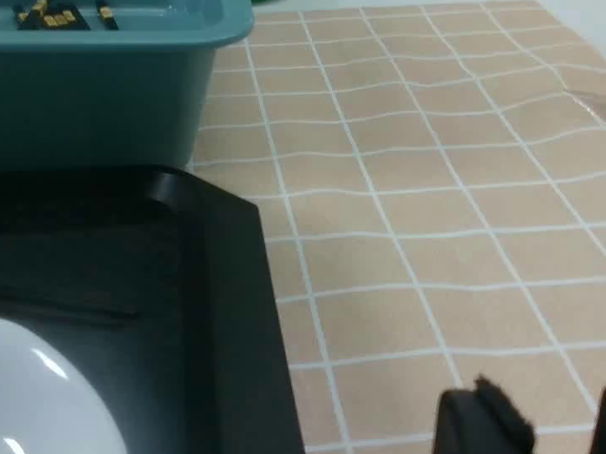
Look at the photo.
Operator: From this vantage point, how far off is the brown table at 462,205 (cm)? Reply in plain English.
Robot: As far as I can tell, the brown table at 462,205 is 40.2 centimeters from the camera.
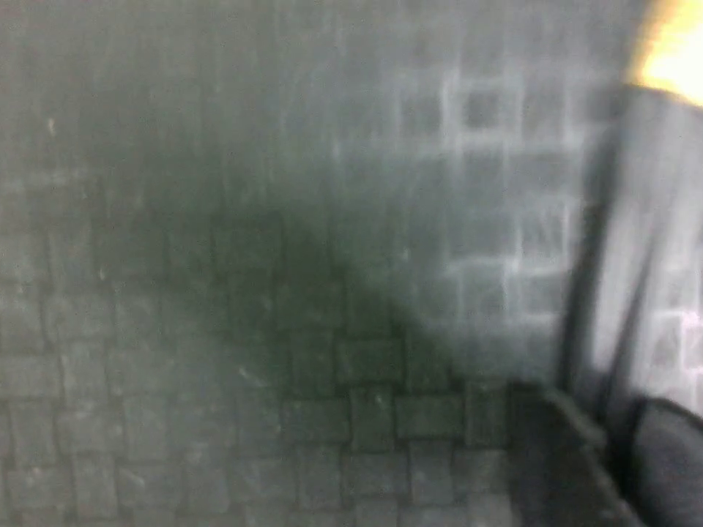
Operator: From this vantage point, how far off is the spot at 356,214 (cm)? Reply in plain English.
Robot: As far as I can tell, the spot at 356,214 is 12.5 centimeters from the camera.
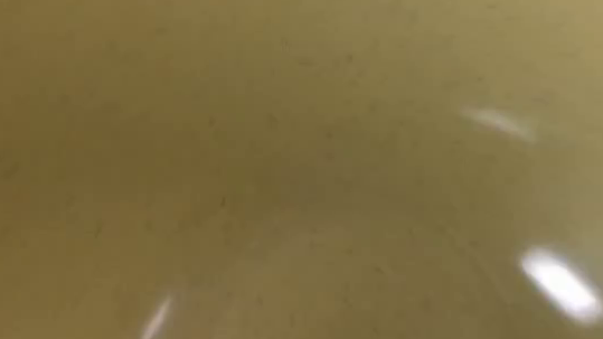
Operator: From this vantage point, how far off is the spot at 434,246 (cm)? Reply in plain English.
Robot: As far as I can tell, the spot at 434,246 is 25.1 centimeters from the camera.
